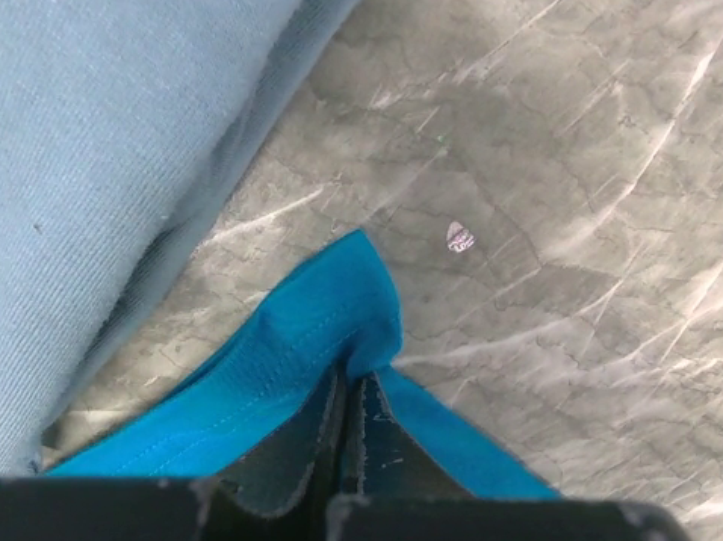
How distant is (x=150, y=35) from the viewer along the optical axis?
7.2 centimetres

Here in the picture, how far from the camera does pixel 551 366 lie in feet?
0.502

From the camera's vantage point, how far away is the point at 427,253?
0.139 m

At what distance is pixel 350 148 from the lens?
129mm

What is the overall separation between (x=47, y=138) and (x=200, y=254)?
5.9cm

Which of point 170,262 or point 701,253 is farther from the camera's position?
point 701,253

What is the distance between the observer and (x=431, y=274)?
0.141 meters

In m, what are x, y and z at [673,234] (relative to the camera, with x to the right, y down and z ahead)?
(0.075, -0.009, 0.140)

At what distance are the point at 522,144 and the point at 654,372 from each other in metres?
0.075

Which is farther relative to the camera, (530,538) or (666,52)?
(666,52)

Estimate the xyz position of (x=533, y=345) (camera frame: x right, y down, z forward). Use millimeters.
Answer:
(44, 19, 150)

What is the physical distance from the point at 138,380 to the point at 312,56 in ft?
0.293

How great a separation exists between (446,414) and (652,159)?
3.16 inches

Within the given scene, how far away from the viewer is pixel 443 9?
0.392 feet

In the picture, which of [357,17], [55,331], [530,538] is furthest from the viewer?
[357,17]

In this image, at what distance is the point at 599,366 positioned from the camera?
0.154 metres

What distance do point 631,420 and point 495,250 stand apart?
0.068m

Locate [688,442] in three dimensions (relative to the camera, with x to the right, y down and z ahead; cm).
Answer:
(9.5, 5.0, 16.6)

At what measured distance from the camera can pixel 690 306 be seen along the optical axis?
0.486 feet

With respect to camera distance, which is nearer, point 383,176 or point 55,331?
point 55,331

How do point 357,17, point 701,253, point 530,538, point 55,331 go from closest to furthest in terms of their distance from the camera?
point 530,538
point 55,331
point 357,17
point 701,253

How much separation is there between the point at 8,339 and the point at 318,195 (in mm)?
66

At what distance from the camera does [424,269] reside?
0.462ft
